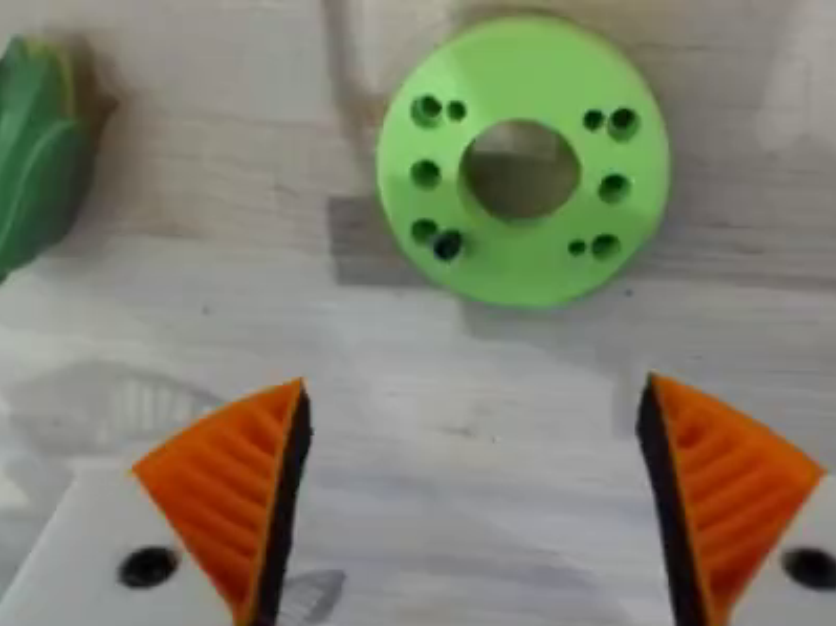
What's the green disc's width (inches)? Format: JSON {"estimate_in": 3.5}
